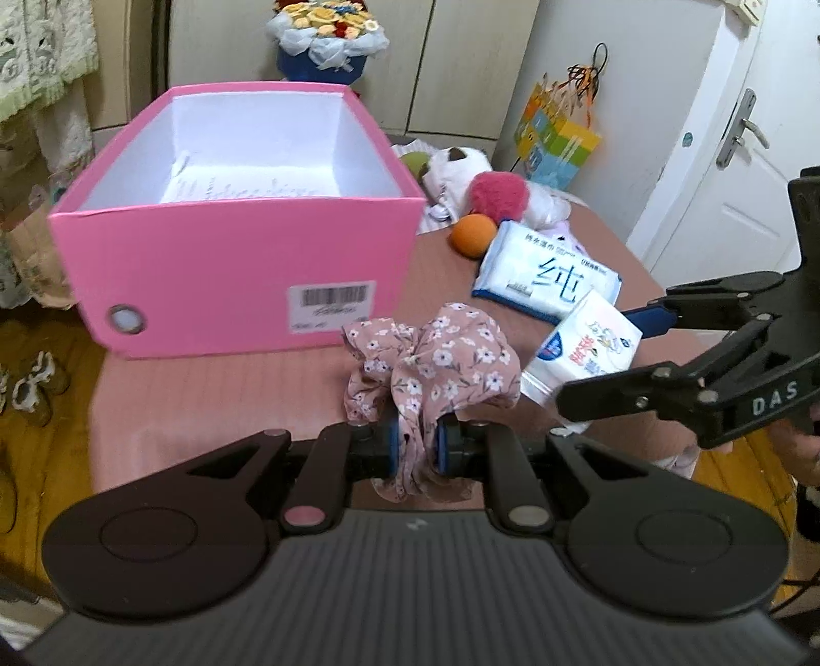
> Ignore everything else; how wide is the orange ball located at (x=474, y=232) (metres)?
0.037m.
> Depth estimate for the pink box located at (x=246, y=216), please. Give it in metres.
0.162m.
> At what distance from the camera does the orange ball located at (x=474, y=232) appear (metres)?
0.341m.
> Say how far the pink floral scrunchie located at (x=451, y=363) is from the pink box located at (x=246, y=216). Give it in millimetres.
116mm.
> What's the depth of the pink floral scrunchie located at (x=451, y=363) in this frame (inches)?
4.9in.
